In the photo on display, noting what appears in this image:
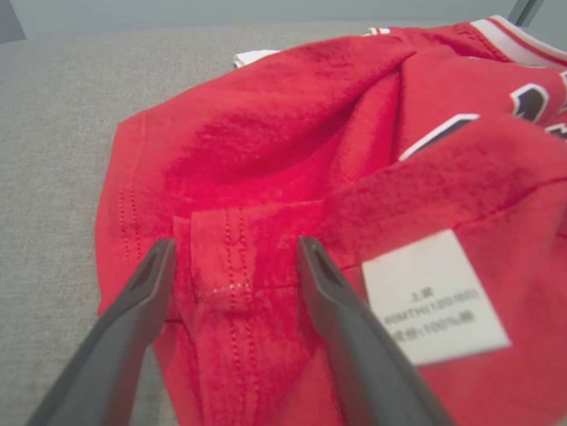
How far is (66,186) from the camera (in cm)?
14.0

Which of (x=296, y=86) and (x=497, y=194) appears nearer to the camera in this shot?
(x=497, y=194)

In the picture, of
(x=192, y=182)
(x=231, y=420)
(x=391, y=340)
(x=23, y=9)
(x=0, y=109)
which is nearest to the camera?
(x=391, y=340)

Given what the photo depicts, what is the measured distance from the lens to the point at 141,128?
0.14 meters

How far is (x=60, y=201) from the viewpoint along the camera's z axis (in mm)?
135

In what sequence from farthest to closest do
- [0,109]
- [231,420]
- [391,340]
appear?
[0,109]
[231,420]
[391,340]

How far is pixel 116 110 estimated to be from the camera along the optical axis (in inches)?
7.06

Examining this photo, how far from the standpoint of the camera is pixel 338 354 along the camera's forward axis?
0.07 metres

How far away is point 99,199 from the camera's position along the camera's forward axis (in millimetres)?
137

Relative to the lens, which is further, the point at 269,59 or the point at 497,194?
the point at 269,59

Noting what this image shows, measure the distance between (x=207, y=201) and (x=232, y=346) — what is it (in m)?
0.06

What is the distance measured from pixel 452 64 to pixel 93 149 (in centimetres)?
18.3

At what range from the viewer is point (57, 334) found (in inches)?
4.03

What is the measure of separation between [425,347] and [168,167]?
0.11m

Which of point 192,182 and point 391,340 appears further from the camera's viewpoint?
point 192,182

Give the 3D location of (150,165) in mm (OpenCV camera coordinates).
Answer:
(-58, -20, 128)

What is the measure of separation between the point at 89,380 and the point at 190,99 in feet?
0.40

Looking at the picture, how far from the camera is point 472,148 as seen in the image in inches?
3.60

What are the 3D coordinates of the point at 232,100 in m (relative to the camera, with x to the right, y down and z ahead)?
(-0.023, -0.051, 0.137)

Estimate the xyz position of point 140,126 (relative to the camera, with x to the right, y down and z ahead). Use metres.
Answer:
(-0.070, -0.042, 0.142)

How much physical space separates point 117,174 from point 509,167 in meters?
0.14

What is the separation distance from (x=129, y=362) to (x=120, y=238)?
0.07 m

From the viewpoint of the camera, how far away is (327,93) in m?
0.14
